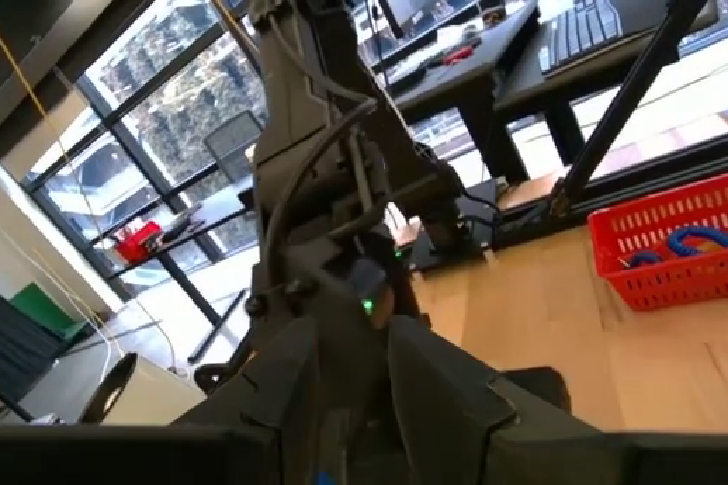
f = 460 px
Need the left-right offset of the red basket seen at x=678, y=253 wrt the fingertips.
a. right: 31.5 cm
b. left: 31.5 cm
a

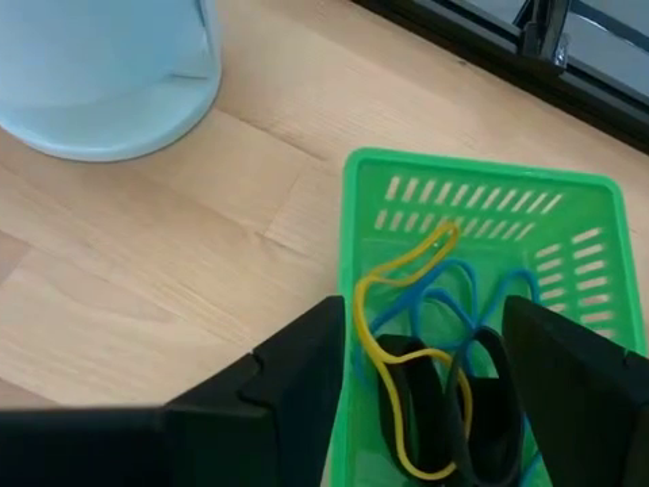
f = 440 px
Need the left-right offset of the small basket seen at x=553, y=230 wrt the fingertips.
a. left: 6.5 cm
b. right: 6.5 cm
b

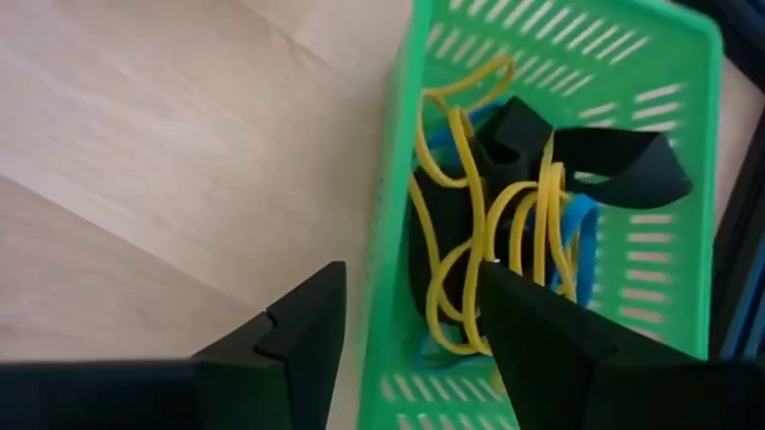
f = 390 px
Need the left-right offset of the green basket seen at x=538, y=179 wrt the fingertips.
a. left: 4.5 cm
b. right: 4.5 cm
b

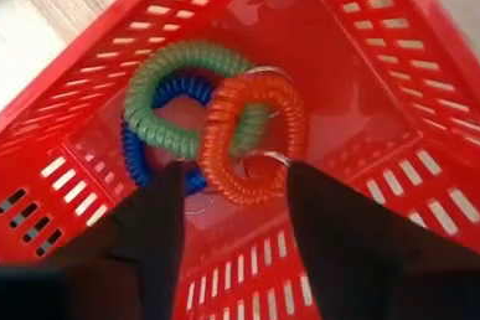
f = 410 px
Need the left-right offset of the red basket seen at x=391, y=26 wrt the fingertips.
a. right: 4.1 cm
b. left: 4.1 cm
a

